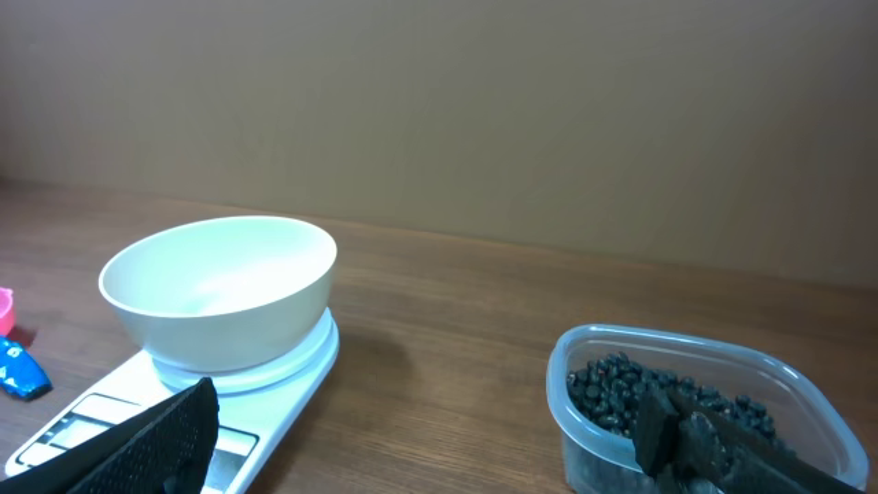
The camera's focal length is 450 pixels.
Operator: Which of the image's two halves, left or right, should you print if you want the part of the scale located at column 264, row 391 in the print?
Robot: left
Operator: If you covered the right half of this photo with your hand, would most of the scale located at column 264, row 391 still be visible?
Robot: yes
